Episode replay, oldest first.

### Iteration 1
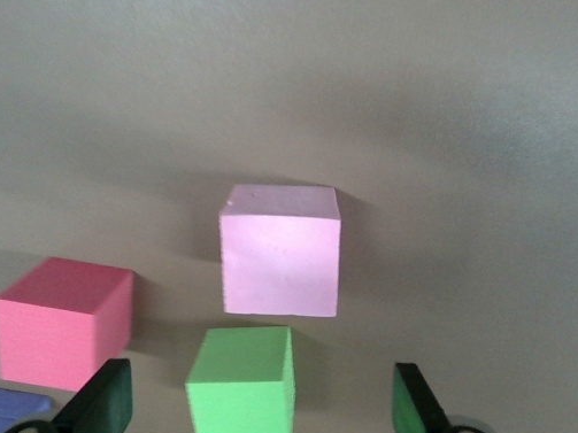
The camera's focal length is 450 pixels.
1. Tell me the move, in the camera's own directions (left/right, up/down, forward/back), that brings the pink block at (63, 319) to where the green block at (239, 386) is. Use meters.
0.103 metres right, then 0.043 metres down, then 0.010 metres forward

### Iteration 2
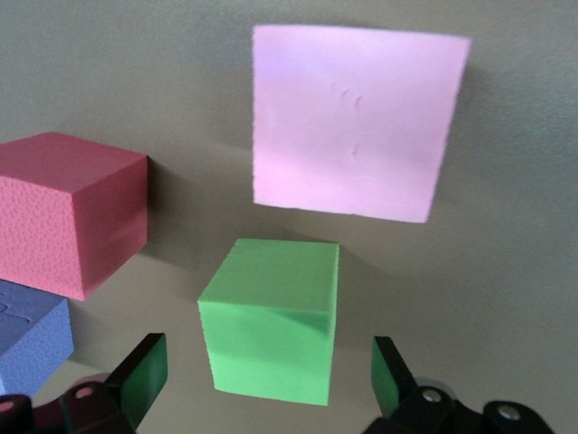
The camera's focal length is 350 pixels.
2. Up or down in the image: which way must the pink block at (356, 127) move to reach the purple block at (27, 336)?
down
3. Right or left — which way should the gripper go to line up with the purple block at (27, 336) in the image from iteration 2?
left
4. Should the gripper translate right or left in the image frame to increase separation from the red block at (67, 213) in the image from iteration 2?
right
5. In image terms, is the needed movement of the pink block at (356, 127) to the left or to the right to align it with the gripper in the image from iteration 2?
left
